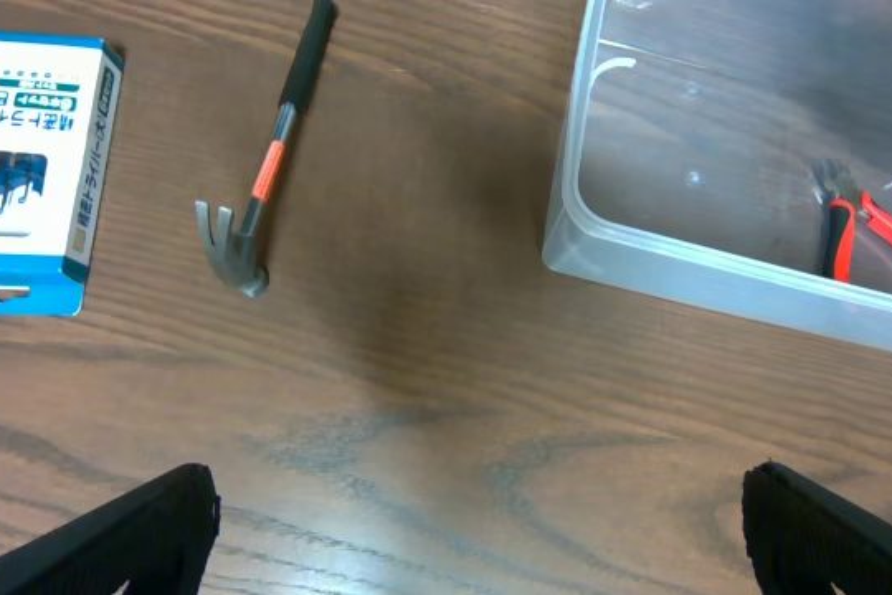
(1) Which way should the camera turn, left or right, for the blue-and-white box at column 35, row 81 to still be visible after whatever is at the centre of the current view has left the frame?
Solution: left
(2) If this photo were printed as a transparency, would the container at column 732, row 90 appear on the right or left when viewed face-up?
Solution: right
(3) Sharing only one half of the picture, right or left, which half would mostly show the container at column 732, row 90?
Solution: right
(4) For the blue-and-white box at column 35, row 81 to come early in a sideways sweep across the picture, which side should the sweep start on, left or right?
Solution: left
